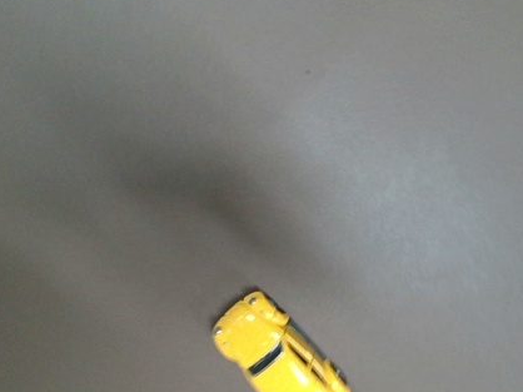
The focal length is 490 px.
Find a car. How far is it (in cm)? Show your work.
Location: (280, 376)
Edge pixels: (254, 389), (307, 339)
Span in the image = sqrt((307 - 254)^2 + (389 - 339)^2) = 73 px
Real span ≈ 4.7 cm
Distance = focal length * real span / span in the image = 490 * 4.7 / 73 = 31.5 cm
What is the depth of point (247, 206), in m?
0.331
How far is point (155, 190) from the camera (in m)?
0.329
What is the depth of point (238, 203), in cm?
33.1
